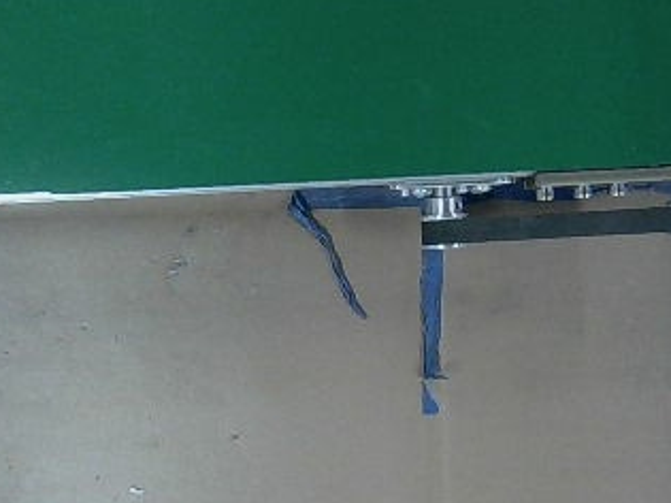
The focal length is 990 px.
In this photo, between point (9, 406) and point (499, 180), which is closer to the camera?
point (499, 180)

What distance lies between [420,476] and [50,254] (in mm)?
201

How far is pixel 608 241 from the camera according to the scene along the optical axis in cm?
45.7

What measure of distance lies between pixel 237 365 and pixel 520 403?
0.439ft

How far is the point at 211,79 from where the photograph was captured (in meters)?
0.389

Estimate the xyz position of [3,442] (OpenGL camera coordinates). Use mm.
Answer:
(-156, -89, -462)

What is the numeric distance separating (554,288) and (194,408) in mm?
177

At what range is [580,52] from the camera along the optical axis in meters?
0.388

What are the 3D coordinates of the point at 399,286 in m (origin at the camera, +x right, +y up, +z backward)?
(0.030, -0.016, -0.459)

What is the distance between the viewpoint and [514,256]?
1.503ft

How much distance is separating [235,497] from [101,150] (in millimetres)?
176

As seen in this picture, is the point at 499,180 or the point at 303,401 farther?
the point at 303,401

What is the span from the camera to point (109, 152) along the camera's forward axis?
38.9 centimetres

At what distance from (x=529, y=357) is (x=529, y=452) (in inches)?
1.79

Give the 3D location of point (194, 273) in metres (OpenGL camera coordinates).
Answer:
(-0.065, -0.011, -0.460)

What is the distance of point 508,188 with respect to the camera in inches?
15.85

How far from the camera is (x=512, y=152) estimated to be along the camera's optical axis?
1.269 ft

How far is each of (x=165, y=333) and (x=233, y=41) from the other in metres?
0.143

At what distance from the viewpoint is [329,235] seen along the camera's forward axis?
0.459 m

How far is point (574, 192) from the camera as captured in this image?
1.303ft
